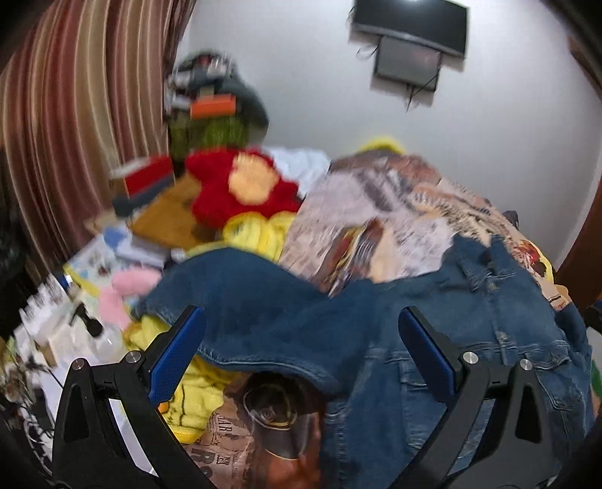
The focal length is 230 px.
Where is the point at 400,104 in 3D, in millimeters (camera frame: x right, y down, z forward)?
(637, -886, 1202)

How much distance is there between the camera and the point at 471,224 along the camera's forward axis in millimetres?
452

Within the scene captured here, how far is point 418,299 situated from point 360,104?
140.2 centimetres

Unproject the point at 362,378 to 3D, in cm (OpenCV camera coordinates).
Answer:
(7.0, 15.6, 22.5)

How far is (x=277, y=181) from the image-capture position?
575 mm

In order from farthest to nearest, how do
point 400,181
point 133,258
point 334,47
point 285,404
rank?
point 334,47 → point 400,181 → point 133,258 → point 285,404

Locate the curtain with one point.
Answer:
(75, 113)

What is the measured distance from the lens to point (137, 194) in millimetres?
723

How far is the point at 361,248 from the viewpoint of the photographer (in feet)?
1.35

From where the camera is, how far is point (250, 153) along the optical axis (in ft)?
1.87

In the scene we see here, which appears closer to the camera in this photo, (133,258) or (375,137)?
(133,258)

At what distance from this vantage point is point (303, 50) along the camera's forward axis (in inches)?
45.79

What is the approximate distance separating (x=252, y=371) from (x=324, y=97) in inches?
62.75

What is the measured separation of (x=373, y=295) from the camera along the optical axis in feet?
1.01

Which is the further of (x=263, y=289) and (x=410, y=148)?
(x=410, y=148)

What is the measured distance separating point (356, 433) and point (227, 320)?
0.19 m

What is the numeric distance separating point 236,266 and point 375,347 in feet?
0.66

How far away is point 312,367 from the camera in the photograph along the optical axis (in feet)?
0.65
